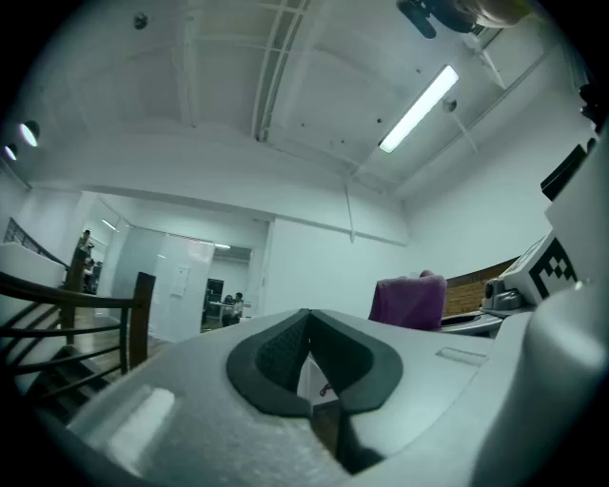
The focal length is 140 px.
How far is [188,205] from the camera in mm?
1368

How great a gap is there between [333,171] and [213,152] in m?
1.862

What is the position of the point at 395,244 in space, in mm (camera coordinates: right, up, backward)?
(1629, -87, -2380)

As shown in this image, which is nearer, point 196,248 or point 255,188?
point 255,188

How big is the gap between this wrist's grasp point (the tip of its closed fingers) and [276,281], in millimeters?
1350

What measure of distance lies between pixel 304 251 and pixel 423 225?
8.288 ft

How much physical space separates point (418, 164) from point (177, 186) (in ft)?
12.392

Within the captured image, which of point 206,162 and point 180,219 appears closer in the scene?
point 206,162

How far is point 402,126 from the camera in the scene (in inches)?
49.66

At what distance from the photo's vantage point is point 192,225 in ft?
9.216

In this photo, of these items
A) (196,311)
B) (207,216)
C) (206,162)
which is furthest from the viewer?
(207,216)

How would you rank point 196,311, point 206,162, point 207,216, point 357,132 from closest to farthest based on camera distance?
1. point 206,162
2. point 357,132
3. point 196,311
4. point 207,216

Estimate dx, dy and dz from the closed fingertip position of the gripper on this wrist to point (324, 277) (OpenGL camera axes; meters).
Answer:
(0.194, -0.371, -1.491)

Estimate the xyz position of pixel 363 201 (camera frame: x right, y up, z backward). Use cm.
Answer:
(97.8, 67.6, -233.5)

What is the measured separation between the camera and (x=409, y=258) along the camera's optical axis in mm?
2459

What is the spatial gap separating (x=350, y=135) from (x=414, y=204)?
203.3 centimetres

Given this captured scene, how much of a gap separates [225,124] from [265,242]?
253.1 centimetres

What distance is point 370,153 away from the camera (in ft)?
6.721

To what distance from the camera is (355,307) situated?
1628mm

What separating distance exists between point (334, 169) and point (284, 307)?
225.2 centimetres

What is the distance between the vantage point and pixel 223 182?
1.460 m

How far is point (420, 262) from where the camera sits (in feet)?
7.513

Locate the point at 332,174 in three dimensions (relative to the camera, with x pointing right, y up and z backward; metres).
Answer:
(0.439, 1.102, -2.255)

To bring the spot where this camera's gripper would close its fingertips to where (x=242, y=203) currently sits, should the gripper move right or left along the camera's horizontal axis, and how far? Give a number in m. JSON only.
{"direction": "left", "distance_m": 0.709}

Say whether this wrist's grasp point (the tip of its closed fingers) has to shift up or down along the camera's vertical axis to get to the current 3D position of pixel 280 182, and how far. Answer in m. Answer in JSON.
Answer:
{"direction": "up", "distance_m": 0.811}

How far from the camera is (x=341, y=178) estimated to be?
2.316 metres

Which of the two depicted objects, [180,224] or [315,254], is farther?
[180,224]
